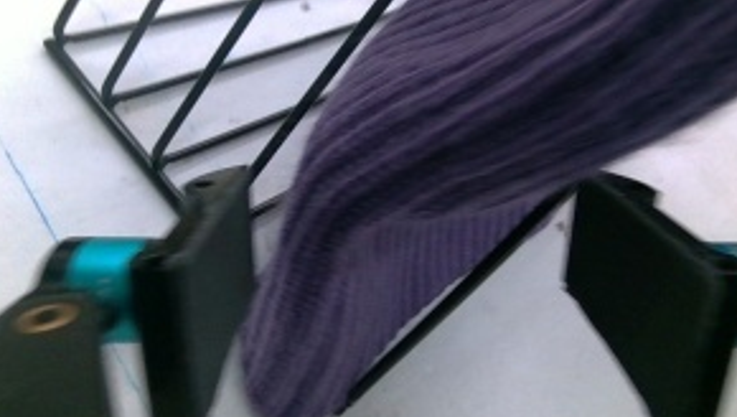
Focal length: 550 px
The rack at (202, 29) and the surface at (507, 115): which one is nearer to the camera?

The surface at (507, 115)

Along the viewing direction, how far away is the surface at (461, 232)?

About 0.129 metres

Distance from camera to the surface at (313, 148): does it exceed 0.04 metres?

Yes

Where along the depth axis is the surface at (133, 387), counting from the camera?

About 0.130 metres

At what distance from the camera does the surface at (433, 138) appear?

About 0.083 metres

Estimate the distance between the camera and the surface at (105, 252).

About 0.077 metres

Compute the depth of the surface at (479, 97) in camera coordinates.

About 0.079 metres

